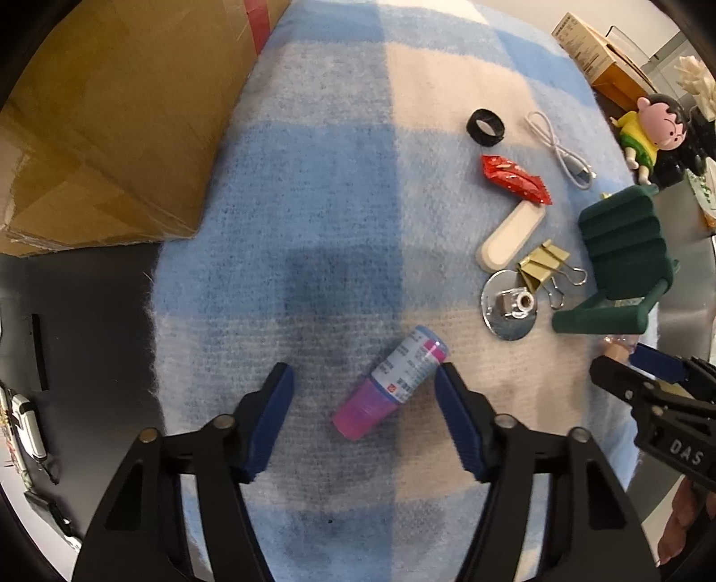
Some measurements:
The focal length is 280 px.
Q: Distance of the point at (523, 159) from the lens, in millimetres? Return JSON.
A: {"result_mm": 143}
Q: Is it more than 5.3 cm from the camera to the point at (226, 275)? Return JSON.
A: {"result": true}
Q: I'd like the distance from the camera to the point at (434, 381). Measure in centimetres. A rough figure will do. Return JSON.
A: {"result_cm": 11}
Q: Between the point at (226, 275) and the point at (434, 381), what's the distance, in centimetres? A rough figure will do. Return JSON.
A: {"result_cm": 11}
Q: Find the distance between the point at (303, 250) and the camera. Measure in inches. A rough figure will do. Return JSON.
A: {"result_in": 5}
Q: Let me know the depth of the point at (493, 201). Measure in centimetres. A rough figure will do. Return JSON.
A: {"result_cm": 14}
